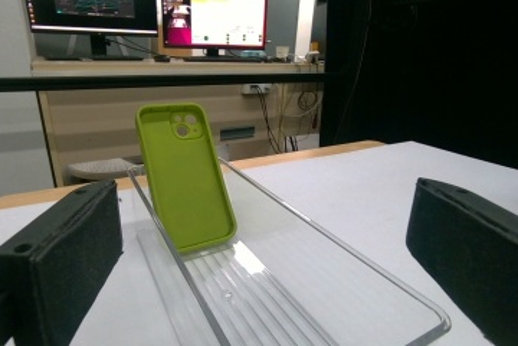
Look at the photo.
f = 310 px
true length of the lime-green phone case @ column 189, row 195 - 0.152 m.
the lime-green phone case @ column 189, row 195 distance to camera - 0.314 m.
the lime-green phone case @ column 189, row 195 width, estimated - 0.075 m.
